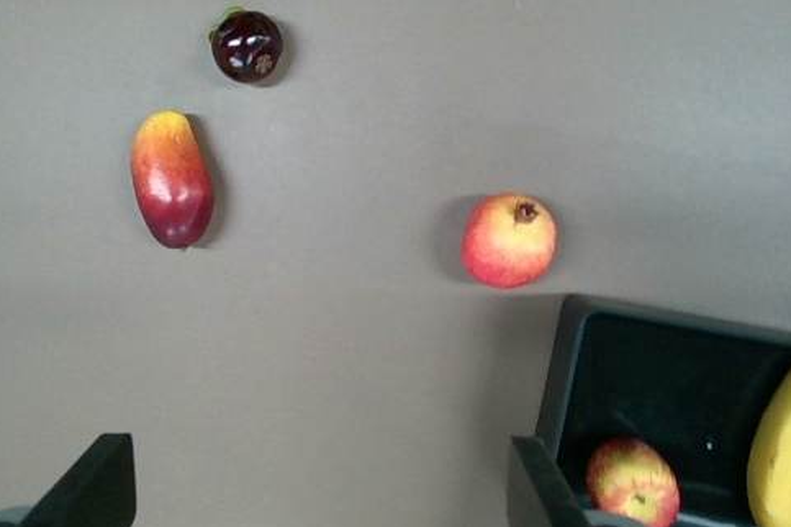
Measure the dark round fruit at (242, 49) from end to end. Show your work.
True span ≈ 5.9 cm
Endpoints: (227, 74), (266, 15)
Apparent span = √((266 - 227)² + (74 - 15)²) = 71 px
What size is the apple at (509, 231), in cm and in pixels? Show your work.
True span ≈ 7.5 cm
Endpoints: (509, 193), (509, 287)
Apparent span = 287 - 193 = 94 px
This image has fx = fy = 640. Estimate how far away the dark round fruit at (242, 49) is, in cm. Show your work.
Distance from the camera = focal length × true span / apparent span = 640 × 5.9 / 71 = 53.2 cm
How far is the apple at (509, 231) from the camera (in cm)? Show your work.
Distance from the camera = focal length × true span / apparent span = 640 × 7.5 / 94 = 51.1 cm
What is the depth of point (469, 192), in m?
0.569
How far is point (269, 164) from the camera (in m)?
0.587
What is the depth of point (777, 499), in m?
0.523
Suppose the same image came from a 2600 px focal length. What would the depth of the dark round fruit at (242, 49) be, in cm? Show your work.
Distance from the camera = focal length × true span / apparent span = 2600 × 5.9 / 71 = 216.1 cm
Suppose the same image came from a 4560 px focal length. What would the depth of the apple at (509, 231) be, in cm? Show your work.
Distance from the camera = focal length × true span / apparent span = 4560 × 7.5 / 94 = 363.8 cm
